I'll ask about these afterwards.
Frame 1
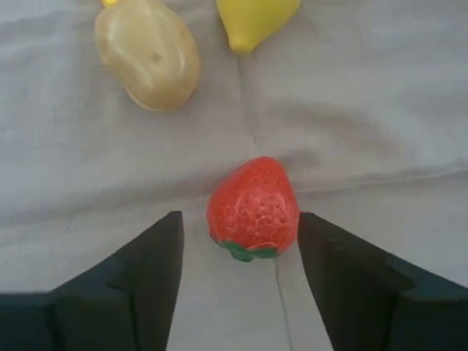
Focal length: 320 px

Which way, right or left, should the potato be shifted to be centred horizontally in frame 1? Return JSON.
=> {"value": "right"}
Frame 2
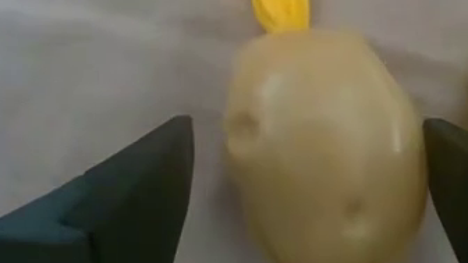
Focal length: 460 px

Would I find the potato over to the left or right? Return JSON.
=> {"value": "right"}
